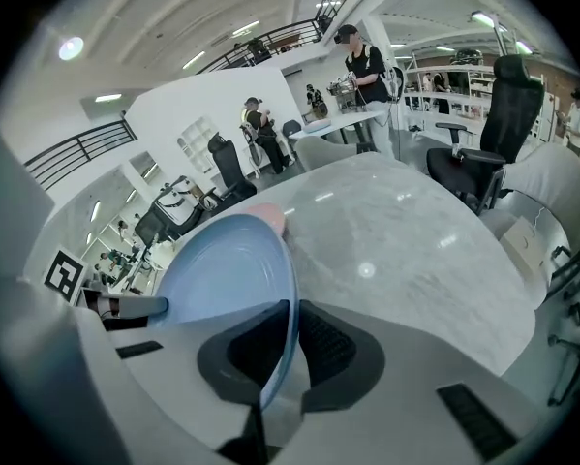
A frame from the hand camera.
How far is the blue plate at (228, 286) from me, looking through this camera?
15.9 centimeters

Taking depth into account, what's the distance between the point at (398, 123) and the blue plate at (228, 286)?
384.2 centimeters

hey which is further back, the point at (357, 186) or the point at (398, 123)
the point at (398, 123)

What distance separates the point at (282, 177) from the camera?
275.7 centimeters

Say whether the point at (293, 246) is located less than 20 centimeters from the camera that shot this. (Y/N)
N

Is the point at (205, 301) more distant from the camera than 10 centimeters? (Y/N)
Y

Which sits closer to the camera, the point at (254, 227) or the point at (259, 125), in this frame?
the point at (254, 227)

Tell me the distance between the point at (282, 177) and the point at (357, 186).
261.5 centimeters

